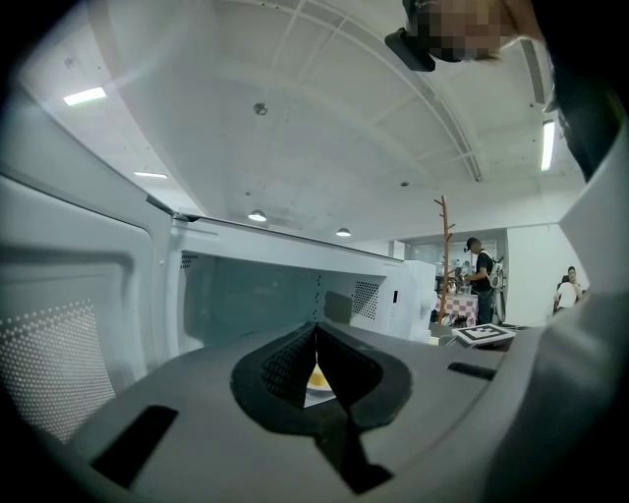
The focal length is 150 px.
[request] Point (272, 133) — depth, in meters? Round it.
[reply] 2.5 m
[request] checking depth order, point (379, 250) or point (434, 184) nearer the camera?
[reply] Point (434, 184)
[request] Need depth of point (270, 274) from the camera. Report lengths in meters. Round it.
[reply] 0.4 m
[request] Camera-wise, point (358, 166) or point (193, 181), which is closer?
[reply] Point (193, 181)
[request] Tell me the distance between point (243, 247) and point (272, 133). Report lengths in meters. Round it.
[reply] 3.4 m
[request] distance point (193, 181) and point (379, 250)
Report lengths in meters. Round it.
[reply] 5.9 m
